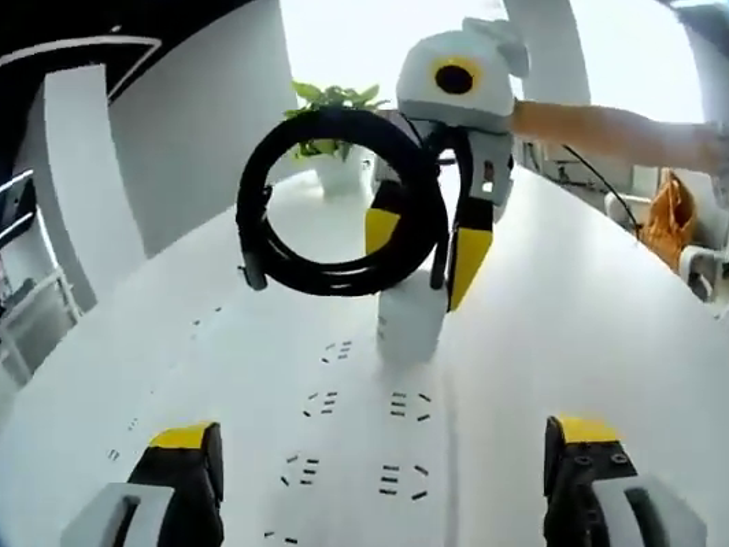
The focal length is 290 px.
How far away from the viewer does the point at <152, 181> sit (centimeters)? roughly 210 centimeters
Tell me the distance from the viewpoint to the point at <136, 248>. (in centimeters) roughly 196 centimeters
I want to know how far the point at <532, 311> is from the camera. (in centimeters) roughly 23 centimeters
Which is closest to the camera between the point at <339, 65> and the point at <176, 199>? the point at <339, 65>
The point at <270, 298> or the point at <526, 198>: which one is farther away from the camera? the point at <526, 198>
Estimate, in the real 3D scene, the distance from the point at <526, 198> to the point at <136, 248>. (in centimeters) roughly 274 centimeters
